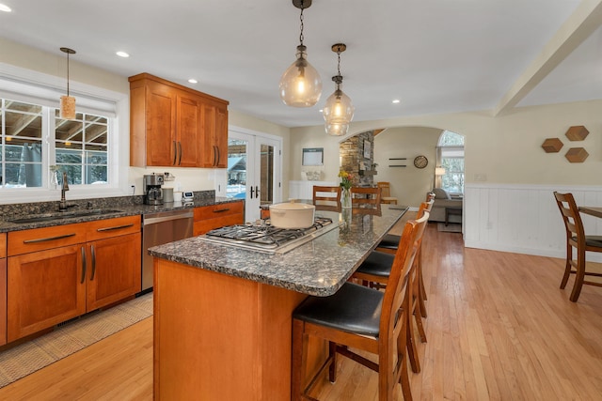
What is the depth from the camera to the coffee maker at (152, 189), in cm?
340.4
